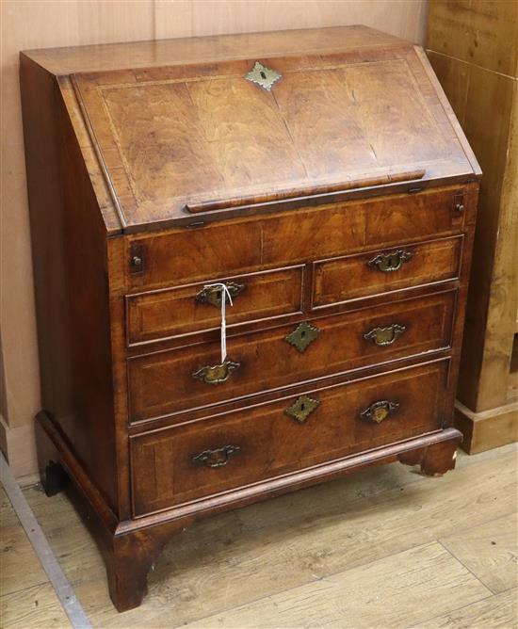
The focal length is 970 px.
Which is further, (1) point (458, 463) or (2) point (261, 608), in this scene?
(1) point (458, 463)

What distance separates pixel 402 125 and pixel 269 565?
110 centimetres

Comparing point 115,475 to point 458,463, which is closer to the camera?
point 115,475

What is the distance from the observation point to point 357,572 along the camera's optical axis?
2.38m

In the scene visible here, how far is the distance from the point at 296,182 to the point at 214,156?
7.1 inches

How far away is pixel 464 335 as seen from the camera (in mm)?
2775

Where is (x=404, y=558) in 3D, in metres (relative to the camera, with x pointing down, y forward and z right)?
(0.61, 2.43, 0.36)

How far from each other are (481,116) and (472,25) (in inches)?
9.1

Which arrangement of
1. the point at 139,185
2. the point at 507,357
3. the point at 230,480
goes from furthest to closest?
1. the point at 507,357
2. the point at 230,480
3. the point at 139,185

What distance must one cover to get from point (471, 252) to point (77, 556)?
48.0 inches

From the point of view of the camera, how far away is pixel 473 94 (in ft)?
8.32

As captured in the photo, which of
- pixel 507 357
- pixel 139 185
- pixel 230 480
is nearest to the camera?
pixel 139 185

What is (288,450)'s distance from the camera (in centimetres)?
235

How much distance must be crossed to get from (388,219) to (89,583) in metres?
1.11

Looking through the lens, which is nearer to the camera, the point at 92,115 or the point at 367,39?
the point at 92,115

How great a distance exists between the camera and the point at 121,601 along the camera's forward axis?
2.24 meters

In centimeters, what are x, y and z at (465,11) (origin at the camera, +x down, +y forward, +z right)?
(-78, 252, 53)

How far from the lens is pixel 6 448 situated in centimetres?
265

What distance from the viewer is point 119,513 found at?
2.18m

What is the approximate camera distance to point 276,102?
2.14 meters

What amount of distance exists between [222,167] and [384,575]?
108 cm

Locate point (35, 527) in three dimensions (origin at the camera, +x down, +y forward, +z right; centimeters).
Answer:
(55, 250, -57)

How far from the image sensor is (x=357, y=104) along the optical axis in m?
2.21
